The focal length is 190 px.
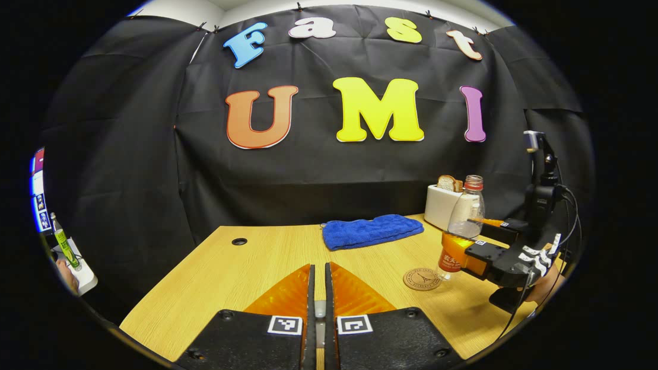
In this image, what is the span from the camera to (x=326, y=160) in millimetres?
663

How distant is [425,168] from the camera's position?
0.67 metres

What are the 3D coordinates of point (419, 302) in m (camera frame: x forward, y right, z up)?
(0.258, 0.172, -0.246)

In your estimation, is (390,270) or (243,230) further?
(243,230)

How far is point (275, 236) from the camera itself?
0.59 metres

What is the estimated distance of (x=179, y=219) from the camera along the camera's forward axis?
2.034 feet

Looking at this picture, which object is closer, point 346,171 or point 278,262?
point 278,262

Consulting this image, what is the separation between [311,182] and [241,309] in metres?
0.50

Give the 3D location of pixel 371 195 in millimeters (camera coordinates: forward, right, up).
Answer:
(680, 156, -43)

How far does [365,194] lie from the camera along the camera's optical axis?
0.68 meters

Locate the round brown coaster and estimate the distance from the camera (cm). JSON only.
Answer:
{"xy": [422, 279], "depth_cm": 32.7}

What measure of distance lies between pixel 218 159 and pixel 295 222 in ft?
1.36

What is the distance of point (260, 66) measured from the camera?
25.20 inches

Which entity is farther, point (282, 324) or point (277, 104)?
point (277, 104)

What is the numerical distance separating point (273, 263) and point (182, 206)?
0.56m

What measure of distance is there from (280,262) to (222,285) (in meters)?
0.17

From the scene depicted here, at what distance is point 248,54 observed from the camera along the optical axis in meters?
0.62

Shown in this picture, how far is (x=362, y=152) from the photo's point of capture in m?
0.66
